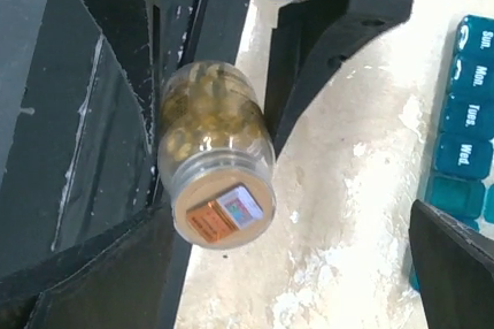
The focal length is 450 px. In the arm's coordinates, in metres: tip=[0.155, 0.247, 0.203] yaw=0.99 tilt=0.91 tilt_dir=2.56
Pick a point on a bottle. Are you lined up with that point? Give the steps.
Bottle: pixel (215, 147)
Going straight down, the gripper lands at: (295, 190)
Error right in the image ≈ -0.029 m
Error up in the image ≈ 0.023 m
Image right, in the arm's axes = (cos(yaw), sin(yaw)) = (cos(0.99), sin(0.99)) = (0.549, 0.836)
Image up, in the arm's axes = (-sin(yaw), cos(yaw)) = (-0.836, 0.549)
Move = error right × image right + error up × image up = -0.029 × (0.549, 0.836) + 0.023 × (-0.836, 0.549) = (-0.035, -0.012) m
Goal = tip + move = (0.155, 0.247) + (-0.035, -0.012) = (0.120, 0.235) m
Distance to move = √((-0.035)² + (-0.012)²) = 0.037 m
Lined up (within 0.02 m)? 0.037 ≥ 0.02, so no
